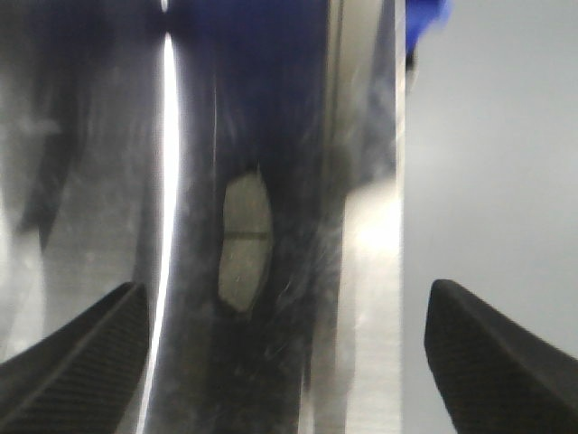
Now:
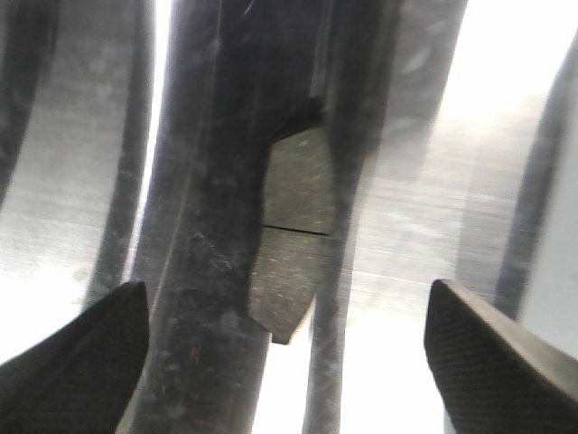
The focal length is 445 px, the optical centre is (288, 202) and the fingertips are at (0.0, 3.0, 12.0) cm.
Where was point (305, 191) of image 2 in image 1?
[248, 211]
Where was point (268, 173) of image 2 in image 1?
[225, 203]
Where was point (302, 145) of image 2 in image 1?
[245, 184]
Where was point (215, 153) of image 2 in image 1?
[194, 200]
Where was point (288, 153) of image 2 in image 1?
[236, 190]
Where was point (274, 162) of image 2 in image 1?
[228, 196]
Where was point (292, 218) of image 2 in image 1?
[241, 229]
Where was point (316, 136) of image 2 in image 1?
[252, 178]
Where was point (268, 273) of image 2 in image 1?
[229, 266]
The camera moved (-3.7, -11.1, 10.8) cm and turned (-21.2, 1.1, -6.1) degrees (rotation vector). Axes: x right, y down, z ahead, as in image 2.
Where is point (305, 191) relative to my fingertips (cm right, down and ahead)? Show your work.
Match in image 1: (248, 211)
Lens distortion: small
Without the rotation = (248, 211) rotated by (21.2, -1.1, 6.1) degrees = (245, 35)
Disparity in y = 35 - 191 = -156 px
Pixels from centre = 35 - 202 = -167 px
Depth = (focal length × move down - pixels from centre × move ahead) / disparity = (445 × (-11.1) - (-167) × 10.8) / (-156) = (-4939.5 - (-1803.6)) / (-156) = -3135.9 / (-156) = 20.1 cm
Right of the camera = (x - centre x) × depth / focal length = (305 - 288) × 20.1 / 445 = 0.8 cm
Down from the camera = (y - centre y) × depth / focal length = (191 - 202) × 20.1 / 445 = -0.5 cm
Offset = (right, down, depth) - fingertips = (0.8, -0.5, 20.1) - (0.0, 3.0, 12.0) = (0.8, -3.5, 8.1) cm
Between the fingers? no
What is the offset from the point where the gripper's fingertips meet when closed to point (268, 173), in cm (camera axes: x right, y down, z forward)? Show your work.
Match in image 1: (225, 203)
Lens distortion: small
Without the rotation = (225, 203) rotated by (21.2, -1.1, 6.1) degrees = (221, 23)
Disparity in y = 23 - 173 = -150 px
Pixels from centre = 23 - 202 = -179 px
Depth = (focal length × move down - pixels from centre × move ahead) / disparity = (445 × (-11.1) - (-179) × 10.8) / (-150) = (-4939.5 - (-1933.2)) / (-150) = -3006.3 / (-150) = 20.0 cm
Right of the camera = (x - centre x) × depth / focal length = (268 - 288) × 20.0 / 445 = -0.9 cm
Down from the camera = (y - centre y) × depth / focal length = (173 - 202) × 20.0 / 445 = -1.3 cm
Offset = (right, down, depth) - fingertips = (-0.9, -1.3, 20.0) - (0.0, 3.0, 12.0) = (-0.9, -4.3, 8.0) cm
Between the fingers? no
